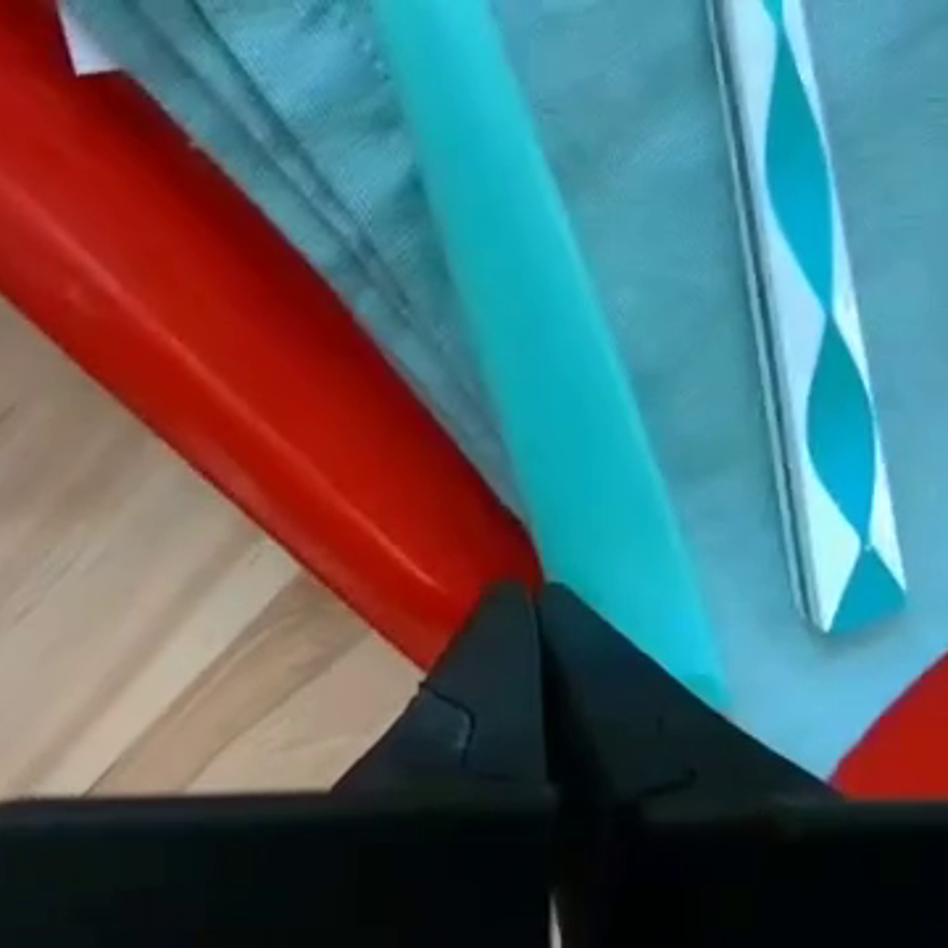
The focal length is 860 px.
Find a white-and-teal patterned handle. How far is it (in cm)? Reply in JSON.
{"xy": [836, 488], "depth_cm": 12.8}
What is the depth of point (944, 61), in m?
0.114
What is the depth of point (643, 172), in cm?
11.1
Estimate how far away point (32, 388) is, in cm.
11.4
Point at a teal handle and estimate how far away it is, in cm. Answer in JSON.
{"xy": [567, 409], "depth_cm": 11.4}
